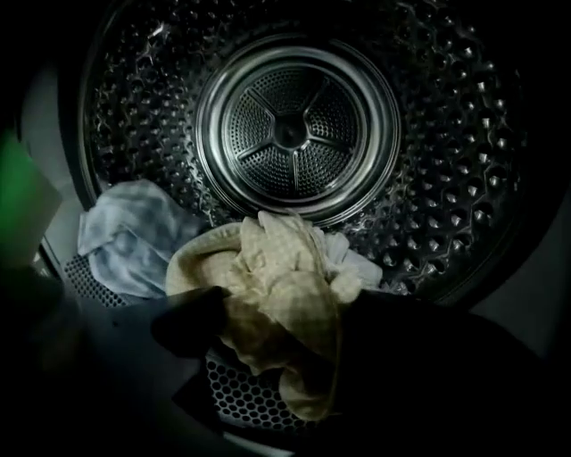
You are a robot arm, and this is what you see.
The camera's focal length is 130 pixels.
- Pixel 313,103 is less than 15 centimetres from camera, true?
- no
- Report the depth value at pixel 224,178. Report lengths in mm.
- roughly 403 millimetres
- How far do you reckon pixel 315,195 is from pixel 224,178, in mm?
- roughly 295 millimetres
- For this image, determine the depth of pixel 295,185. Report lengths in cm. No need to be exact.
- roughly 40 centimetres
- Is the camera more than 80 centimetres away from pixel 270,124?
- no
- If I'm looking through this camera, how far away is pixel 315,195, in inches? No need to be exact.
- roughly 16 inches
